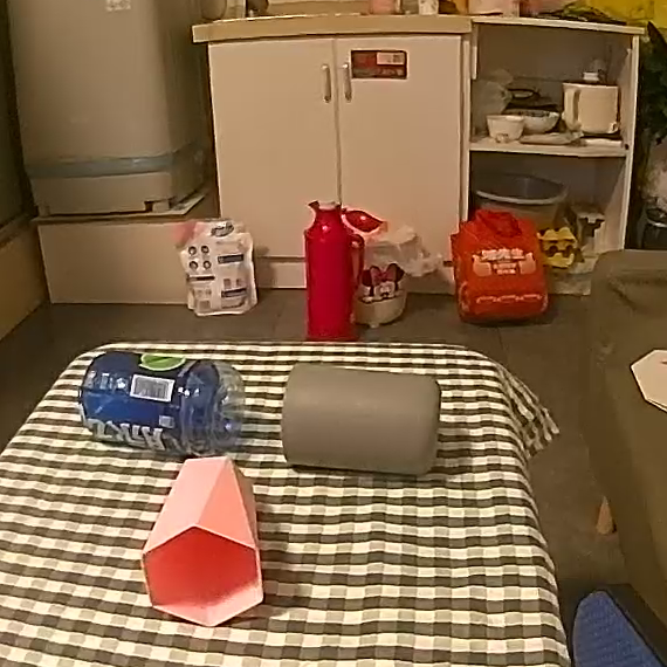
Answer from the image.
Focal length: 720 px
**Question:** If the gripper ignored the item closer to the image's top edge, which of the blue bottle pack or the pink hexagonal cup would it pick?
[a] the pink hexagonal cup
[b] the blue bottle pack
**Answer:** a

**Question:** Suppose the blue bottle pack moved straight down the image without any sideways drift. Would it end up in the right half of the frame?
[a] yes
[b] no
**Answer:** b

**Question:** For a grab at the centre of this view, which way should the robot correct to get the pink hexagonal cup, left or right?
[a] left
[b] right
**Answer:** a

**Question:** Suppose the image is mirrored top-to-bottom; is the pink hexagonal cup then positioned lower in it than the blue bottle pack?
[a] yes
[b] no
**Answer:** b

